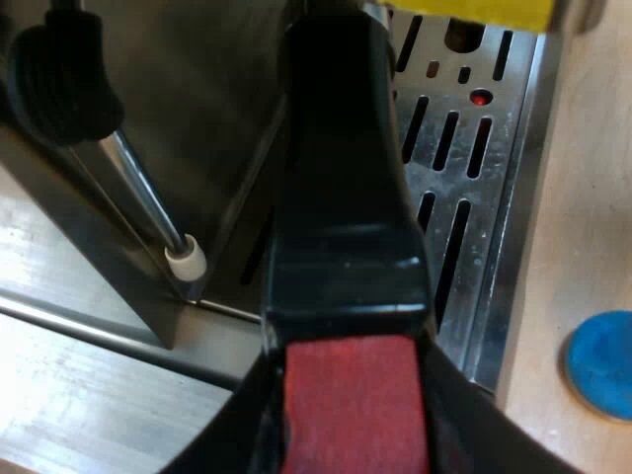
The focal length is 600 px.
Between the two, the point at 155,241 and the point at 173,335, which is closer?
the point at 155,241

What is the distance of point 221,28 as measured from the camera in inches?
8.68

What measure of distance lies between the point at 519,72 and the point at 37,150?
9.24 inches

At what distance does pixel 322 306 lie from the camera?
0.087 metres

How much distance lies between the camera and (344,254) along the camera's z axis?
91 millimetres

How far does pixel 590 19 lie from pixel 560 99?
1.056 ft

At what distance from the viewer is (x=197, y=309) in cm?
24.6

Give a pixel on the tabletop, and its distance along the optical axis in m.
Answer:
[583, 178], 0.337 m

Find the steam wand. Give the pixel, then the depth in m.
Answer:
(149,197), 0.181 m

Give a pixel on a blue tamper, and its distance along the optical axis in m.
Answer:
[602,363], 0.263 m

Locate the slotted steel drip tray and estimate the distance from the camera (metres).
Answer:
(494, 197), 0.265 metres

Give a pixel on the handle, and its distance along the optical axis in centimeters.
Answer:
(346, 197), 9.9 centimeters

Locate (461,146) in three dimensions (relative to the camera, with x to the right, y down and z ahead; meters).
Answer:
(0.064, -0.049, 0.280)

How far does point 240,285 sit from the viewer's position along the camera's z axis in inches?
9.79

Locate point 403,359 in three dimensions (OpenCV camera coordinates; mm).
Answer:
(12, 16, 87)

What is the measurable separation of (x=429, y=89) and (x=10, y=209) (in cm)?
20.9

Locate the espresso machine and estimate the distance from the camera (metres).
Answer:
(197, 99), 0.216 metres

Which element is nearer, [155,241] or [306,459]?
[306,459]

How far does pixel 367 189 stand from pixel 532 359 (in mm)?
214

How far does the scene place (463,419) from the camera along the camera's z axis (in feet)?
0.279

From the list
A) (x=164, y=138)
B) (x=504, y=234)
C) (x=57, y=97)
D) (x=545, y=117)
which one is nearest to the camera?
(x=57, y=97)

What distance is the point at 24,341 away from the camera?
248mm

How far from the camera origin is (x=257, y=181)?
0.276 meters
